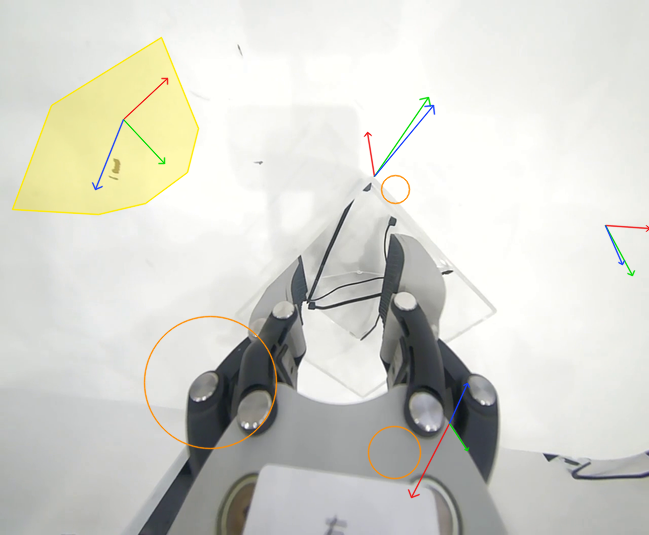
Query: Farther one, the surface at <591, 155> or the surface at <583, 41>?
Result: The surface at <591, 155>.
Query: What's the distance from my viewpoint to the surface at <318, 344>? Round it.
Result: 18 cm.
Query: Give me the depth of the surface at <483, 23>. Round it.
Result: 10 cm.
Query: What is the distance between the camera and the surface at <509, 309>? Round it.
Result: 17 cm.
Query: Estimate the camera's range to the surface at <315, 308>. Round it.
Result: 16 cm.
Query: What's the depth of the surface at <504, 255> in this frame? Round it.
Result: 15 cm.
